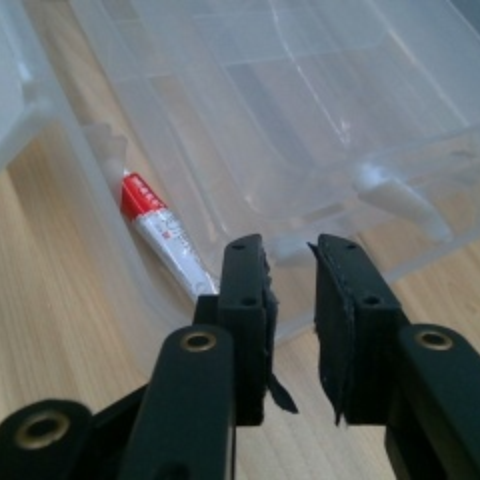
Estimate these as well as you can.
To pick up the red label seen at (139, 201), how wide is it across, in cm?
2.0 centimetres
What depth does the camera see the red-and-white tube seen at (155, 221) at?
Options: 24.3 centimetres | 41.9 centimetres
24.3 centimetres
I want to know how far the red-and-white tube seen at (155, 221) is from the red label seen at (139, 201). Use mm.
16 millimetres
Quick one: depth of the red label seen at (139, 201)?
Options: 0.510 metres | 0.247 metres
0.247 metres
